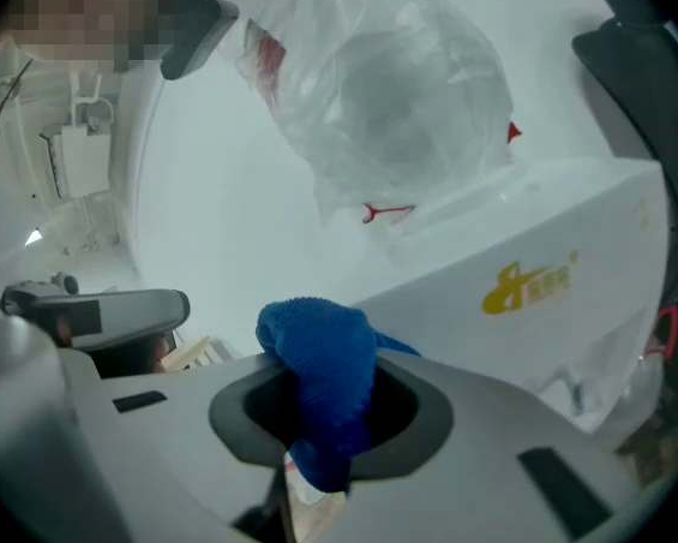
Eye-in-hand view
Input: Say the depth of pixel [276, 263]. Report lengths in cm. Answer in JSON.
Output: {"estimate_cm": 52.7}
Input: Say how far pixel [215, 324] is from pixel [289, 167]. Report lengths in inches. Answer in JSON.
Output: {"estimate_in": 42.6}
